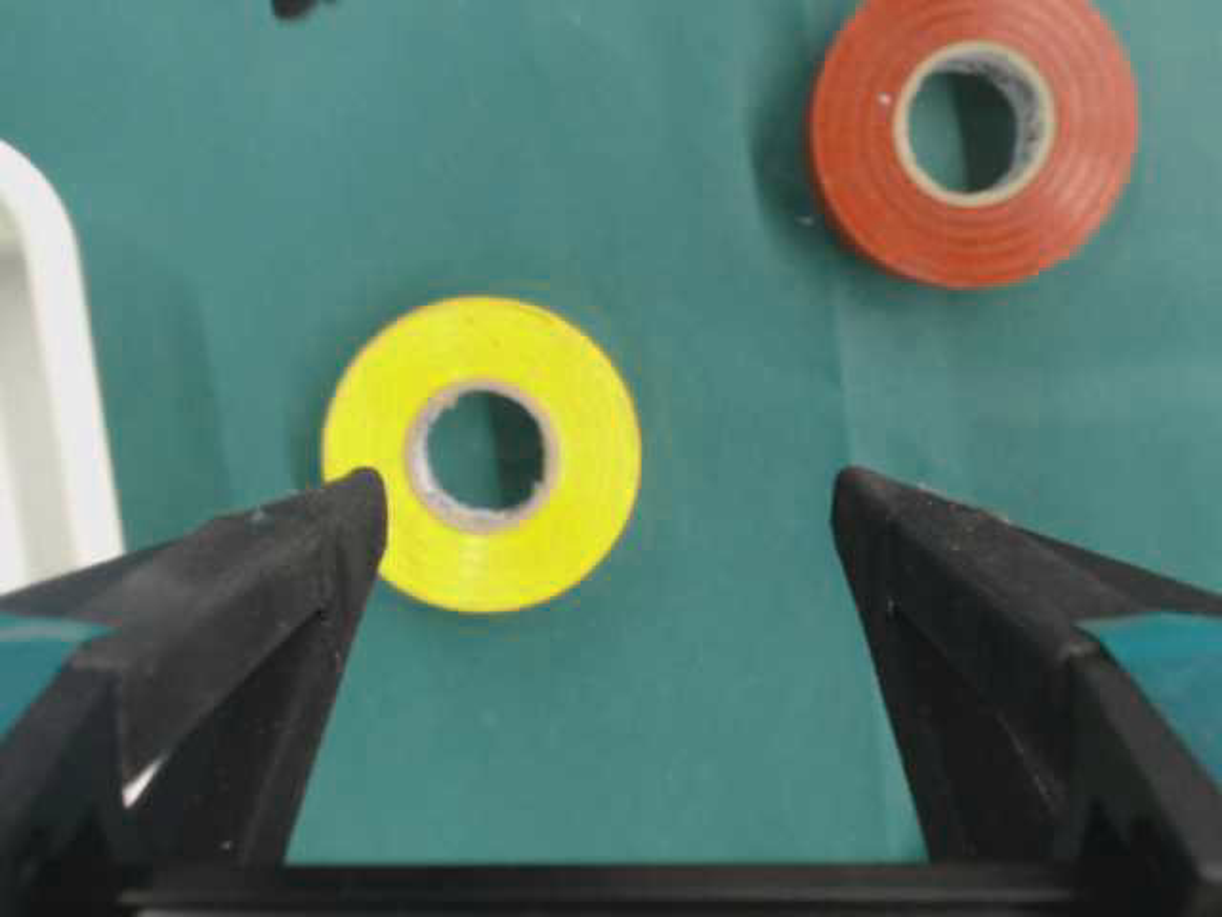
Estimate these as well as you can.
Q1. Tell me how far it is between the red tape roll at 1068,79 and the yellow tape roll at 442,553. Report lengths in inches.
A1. 7.1 inches

